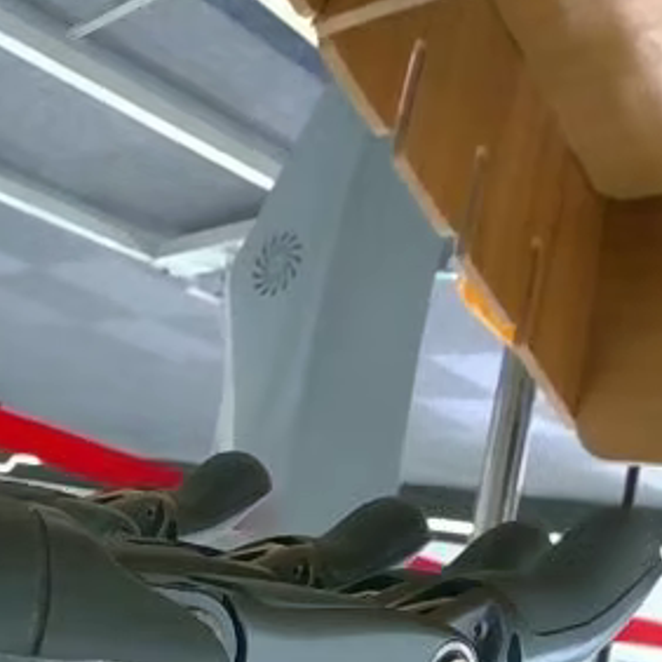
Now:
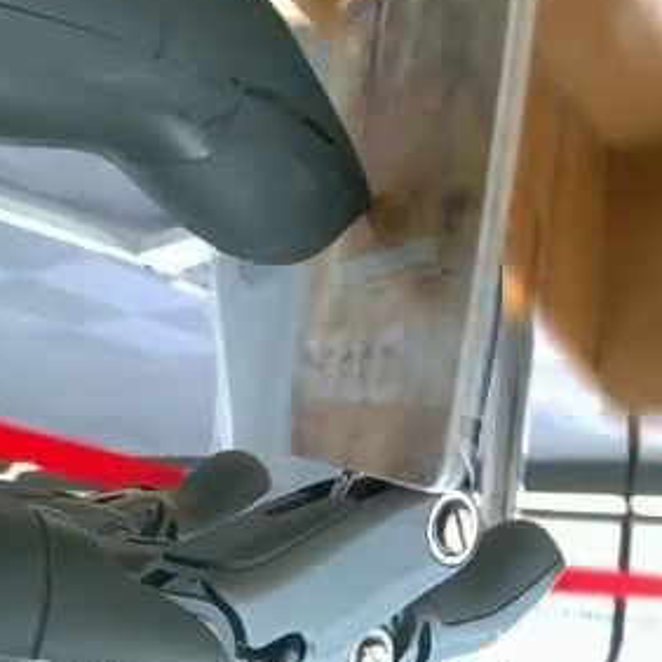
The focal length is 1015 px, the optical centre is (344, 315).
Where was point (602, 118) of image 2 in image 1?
[601, 167]
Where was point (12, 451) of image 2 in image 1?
[15, 441]
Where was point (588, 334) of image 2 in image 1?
[572, 377]
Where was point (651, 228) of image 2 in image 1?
[640, 278]
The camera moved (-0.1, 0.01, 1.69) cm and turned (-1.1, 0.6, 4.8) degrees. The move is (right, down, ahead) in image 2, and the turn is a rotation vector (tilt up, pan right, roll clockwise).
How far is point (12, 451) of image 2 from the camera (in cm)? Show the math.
In image 1: (15, 441)
Lens distortion: small
With the camera's turn undone = (15, 441) rotated by (1.1, -0.6, -4.8) degrees = (15, 449)
Disparity in x = 15 − 12 = 3 px, too small to triangulate
Estimated depth ≈ 98.6 cm
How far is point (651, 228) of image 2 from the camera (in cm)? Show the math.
In image 1: (640, 278)
Lens distortion: small
With the camera's turn undone = (640, 278) rotated by (1.1, -0.6, -4.8) degrees = (624, 234)
Disparity in x = 624 − 651 = -27 px
Pixels from centre = 624 − 344 = 280 px
Depth = (focal length × move right − pixels from centre × move ahead) / disparity = (1015 × (-0.1) − 280 × 1.69) / (-27) = (-101.5 − 473.2) / (-27) = -574.7 / (-27) = 21.3 cm
